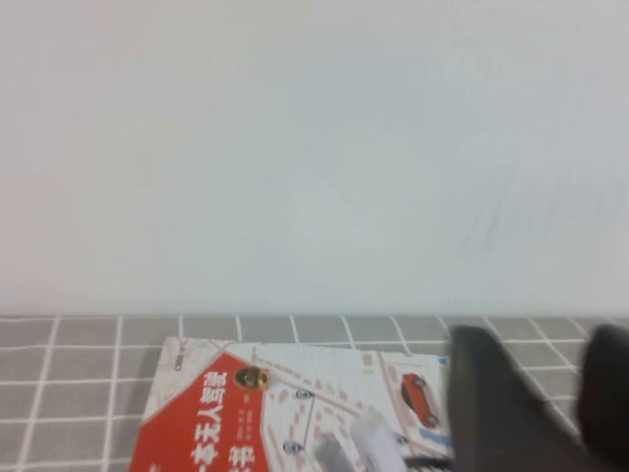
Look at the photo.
<question>How far apart are point 313,331 and point 374,347 in real space, point to point? (Unit: mm) Answer in JSON.</question>
<answer>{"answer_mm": 56}</answer>
<question>Identify whichever of point 509,404 and point 296,47 lies farther from the camera. Answer in JSON.</question>
<answer>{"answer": "point 296,47"}</answer>
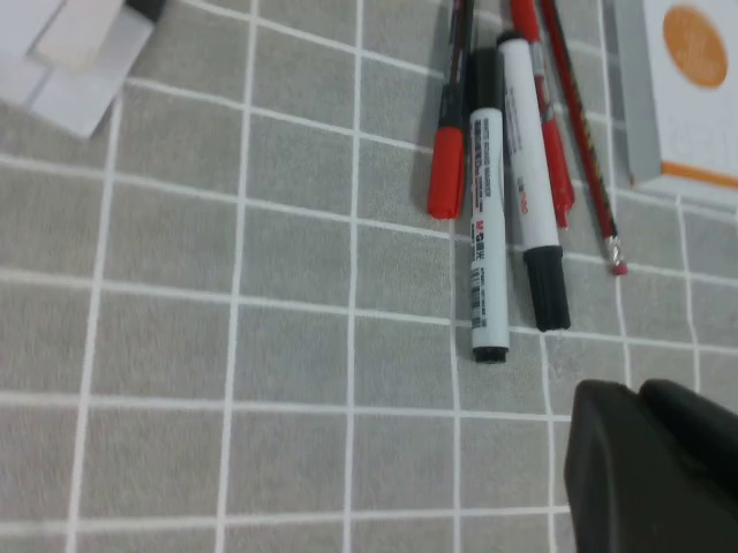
<question>How far apart are point 581,516 and point 627,233 in real space, point to point? (Unit: mm) Answer in JSON.</question>
<answer>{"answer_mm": 264}</answer>
<question>Identify whichever of point 165,381 and point 581,516 lies farther from the camera. Answer in JSON.</question>
<answer>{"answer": "point 165,381"}</answer>
